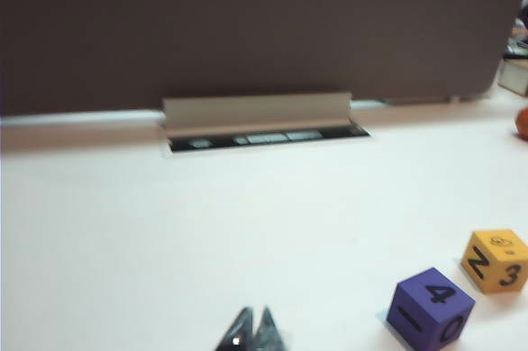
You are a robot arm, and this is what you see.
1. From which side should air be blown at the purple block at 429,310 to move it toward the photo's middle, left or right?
Right.
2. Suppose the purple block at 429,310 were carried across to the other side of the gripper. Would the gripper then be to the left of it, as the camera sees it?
No.
